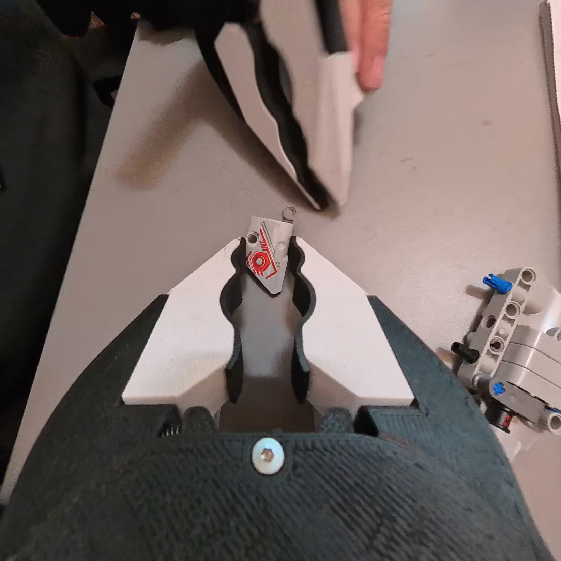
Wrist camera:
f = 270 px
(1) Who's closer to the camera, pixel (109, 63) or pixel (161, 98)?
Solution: Pixel (161, 98).
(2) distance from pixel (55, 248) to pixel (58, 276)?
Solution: 19mm.
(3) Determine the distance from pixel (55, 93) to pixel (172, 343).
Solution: 237mm.
